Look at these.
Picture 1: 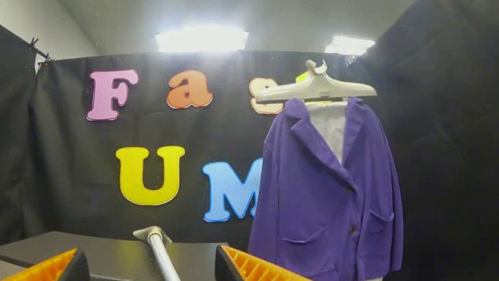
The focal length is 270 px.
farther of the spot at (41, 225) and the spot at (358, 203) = The spot at (41, 225)
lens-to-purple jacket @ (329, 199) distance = 65.7 cm
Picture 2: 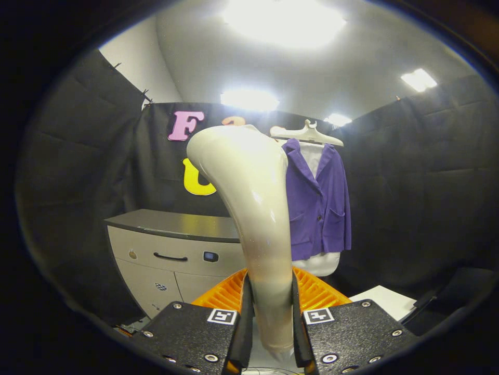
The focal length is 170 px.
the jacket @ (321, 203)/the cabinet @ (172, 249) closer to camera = The cabinet
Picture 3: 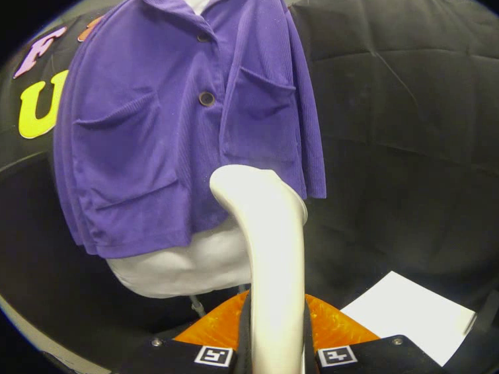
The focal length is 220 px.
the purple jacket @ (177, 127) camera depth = 25.4 cm
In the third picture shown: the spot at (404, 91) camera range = 44.4 cm
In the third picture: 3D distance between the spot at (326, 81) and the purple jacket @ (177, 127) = 67.1 cm
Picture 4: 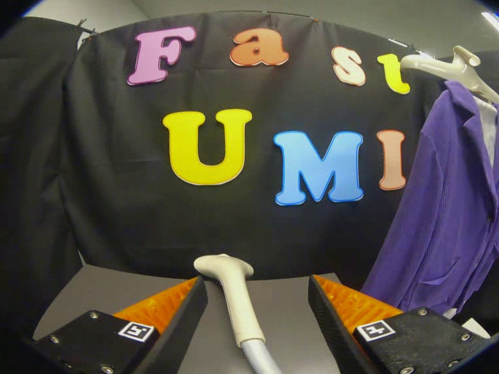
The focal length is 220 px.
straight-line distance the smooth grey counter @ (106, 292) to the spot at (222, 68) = 85.1 cm
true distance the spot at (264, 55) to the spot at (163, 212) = 79.2 cm
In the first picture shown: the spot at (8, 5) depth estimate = 90.5 cm
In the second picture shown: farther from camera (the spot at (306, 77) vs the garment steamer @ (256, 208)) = The spot at (306, 77)
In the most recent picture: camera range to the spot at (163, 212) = 73.4 cm
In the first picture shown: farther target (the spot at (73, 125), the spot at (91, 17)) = The spot at (91, 17)
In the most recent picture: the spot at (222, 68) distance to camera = 69.3 cm
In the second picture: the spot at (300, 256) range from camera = 65.4 cm
